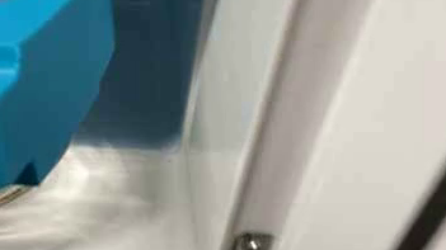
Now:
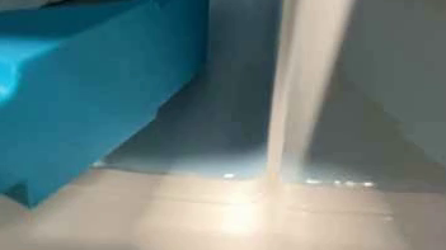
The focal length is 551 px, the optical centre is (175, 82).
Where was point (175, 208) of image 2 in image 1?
[125, 163]
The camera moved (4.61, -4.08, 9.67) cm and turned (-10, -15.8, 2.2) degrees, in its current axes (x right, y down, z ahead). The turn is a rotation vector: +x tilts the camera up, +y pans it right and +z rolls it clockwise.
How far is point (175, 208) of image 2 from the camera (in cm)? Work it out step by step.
In image 1: (125, 163)
Lens distortion: small
Without the rotation = (125, 163) rotated by (10, 15.8, -2.2) degrees = (280, 65)
Shift in y = 65 - 208 = -143 px
Pixels from centre = 65 - 82 = -17 px
Depth = (focal length * move down - pixels from centre * move ahead) / shift = (551 * (-4.08) - (-17) * 9.67) / (-143) = (-2248.08 - (-164.39)) / (-143) = -2083.69 / (-143) = 14.6 cm
